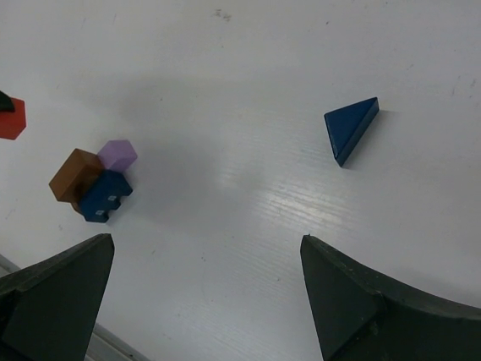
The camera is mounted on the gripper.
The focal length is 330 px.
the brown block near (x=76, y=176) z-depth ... 368 mm
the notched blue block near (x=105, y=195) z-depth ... 378 mm
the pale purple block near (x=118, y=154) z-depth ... 387 mm
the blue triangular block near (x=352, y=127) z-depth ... 259 mm
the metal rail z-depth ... 389 mm
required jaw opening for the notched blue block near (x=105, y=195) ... 39 mm
